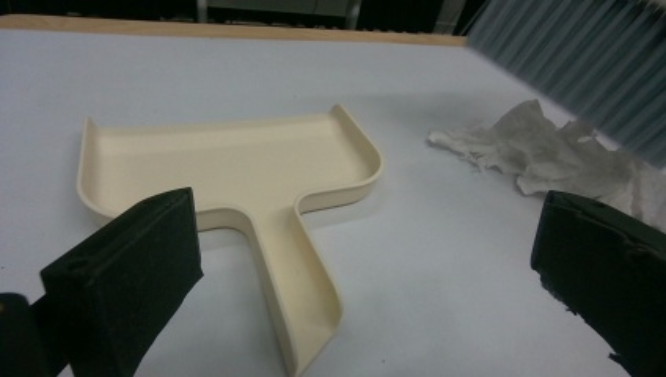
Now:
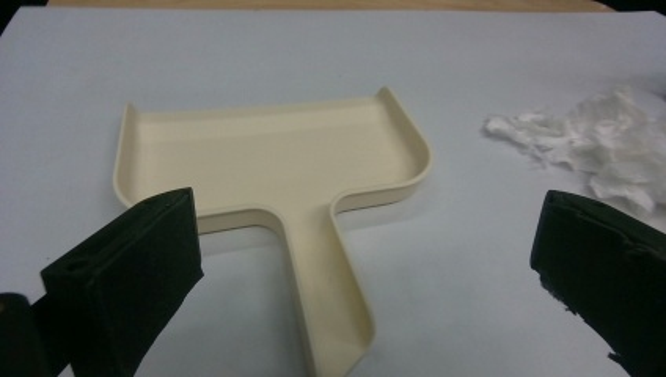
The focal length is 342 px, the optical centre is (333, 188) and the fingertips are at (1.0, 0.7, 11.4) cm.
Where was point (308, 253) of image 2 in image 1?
[276, 248]
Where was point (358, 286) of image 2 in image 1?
[327, 273]
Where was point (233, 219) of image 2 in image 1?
[202, 219]
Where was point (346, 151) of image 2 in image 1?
[305, 159]
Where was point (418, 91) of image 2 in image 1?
[367, 109]
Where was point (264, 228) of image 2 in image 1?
[231, 229]
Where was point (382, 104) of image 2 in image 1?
[335, 119]
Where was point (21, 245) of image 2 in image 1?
out of view
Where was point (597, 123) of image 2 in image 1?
[517, 133]
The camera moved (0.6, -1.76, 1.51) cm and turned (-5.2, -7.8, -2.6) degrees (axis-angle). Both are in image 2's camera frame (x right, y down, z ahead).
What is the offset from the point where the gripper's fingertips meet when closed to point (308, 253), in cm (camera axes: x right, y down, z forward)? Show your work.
Same point in image 1: (276, 248)
Lens distortion: small
Corrected for the turn = (276, 248) rotated by (5.2, 7.8, 2.6) degrees = (322, 214)
Parallax in y = 214 − 253 = -39 px
Pixels from centre = 214 − 188 = 26 px
Depth = (focal length × move down − pixels from centre × move ahead) / parallax = (342 × (-1.76) − 26 × 1.51) / (-39) = (-601.92 − 39.26) / (-39) = -641.18 / (-39) = 16.4 cm
Right of the camera = (x − centre x) × depth / focal length = (308 − 333) × 16.4 / 342 = -1.2 cm
Down from the camera = (y − centre y) × depth / focal length = (253 − 188) × 16.4 / 342 = 3.1 cm
From the fingertips = (right, down, depth) − fingertips = (-1.2, 3.1, 16.4) − (1.0, 0.7, 11.4) = (-2.2, 2.4, 5.0) cm
If I closed now, would that point be between the fingertips? no
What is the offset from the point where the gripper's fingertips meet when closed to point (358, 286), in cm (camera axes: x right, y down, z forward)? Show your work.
Same point in image 1: (327, 273)
Lens distortion: small
Corrected for the turn = (327, 273) rotated by (5.2, 7.8, 2.6) degrees = (370, 242)
Parallax in y = 242 − 286 = -44 px
Pixels from centre = 242 − 188 = 54 px
Depth = (focal length × move down − pixels from centre × move ahead) / parallax = (342 × (-1.76) − 54 × 1.51) / (-44) = (-601.92 − 81.54) / (-44) = -683.46 / (-44) = 15.5 cm
Right of the camera = (x − centre x) × depth / focal length = (358 − 333) × 15.5 / 342 = 1.1 cm
Down from the camera = (y − centre y) × depth / focal length = (286 − 188) × 15.5 / 342 = 4.4 cm
From the fingertips = (right, down, depth) − fingertips = (1.1, 4.4, 15.5) − (1.0, 0.7, 11.4) = (0.1, 3.7, 4.1) cm
If I closed now, would that point be between the fingertips? no
